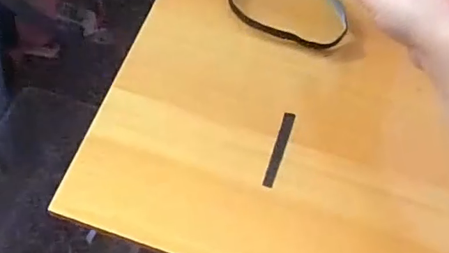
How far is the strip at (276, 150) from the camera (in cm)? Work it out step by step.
Edge pixels: (290, 113), (266, 187)
Actual size: about 6.4 cm
Size in the image = sqrt((290 - 266)^2 + (187 - 113)^2) = 78 px
Focal length: about 480 px
Distance = focal length * actual size / size in the image = 480 * 6.4 / 78 = 39.4 cm
